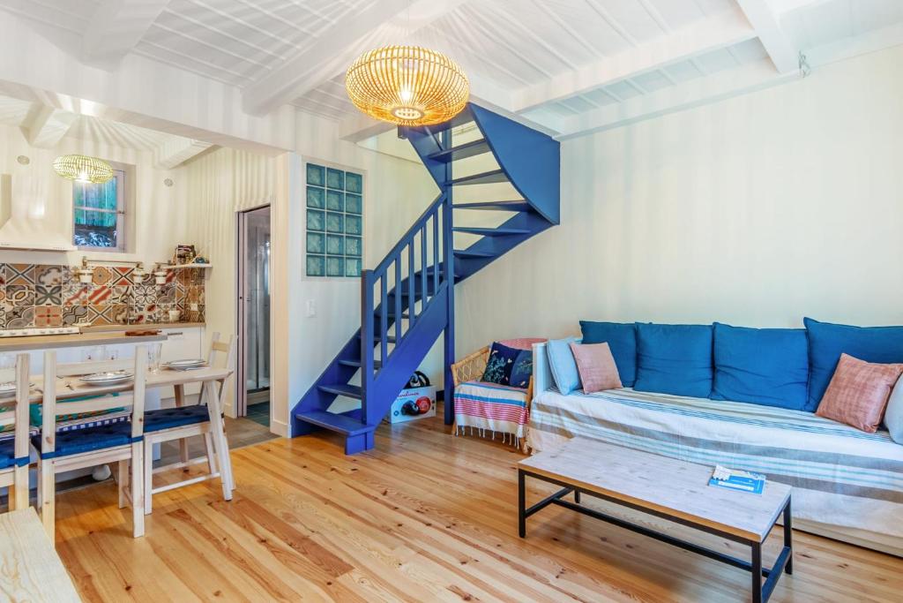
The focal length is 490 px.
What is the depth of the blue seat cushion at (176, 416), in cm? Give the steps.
Edges: (143, 422), (208, 412)
True span ≈ 37.2 cm
Span in the image = √((208 - 143)² + (422 - 412)²) = 66 px
Distance from the camera = focal length × true span / span in the image = 490 × 37.2 / 66 = 276.2 cm
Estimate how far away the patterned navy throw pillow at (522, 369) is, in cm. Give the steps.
Edges: (527, 350), (517, 388)
True span ≈ 32.0 cm
Span in the image = √((527 - 517)² + (388 - 350)²) = 39 px
Distance from the camera = focal length × true span / span in the image = 490 × 32.0 / 39 = 402.1 cm
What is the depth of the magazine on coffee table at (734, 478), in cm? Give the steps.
Edges: (711, 475), (765, 485)
True span ≈ 23.4 cm
Span in the image = √((765 - 711)² + (485 - 475)²) = 55 px
Distance from the camera = focal length × true span / span in the image = 490 × 23.4 / 55 = 208.5 cm
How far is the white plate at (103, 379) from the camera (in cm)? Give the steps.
Edges: (80, 380), (132, 376)
True span ≈ 27.4 cm
Span in the image = √((132 - 80)² + (380 - 376)²) = 52 px
Distance from the camera = focal length × true span / span in the image = 490 × 27.4 / 52 = 258.2 cm
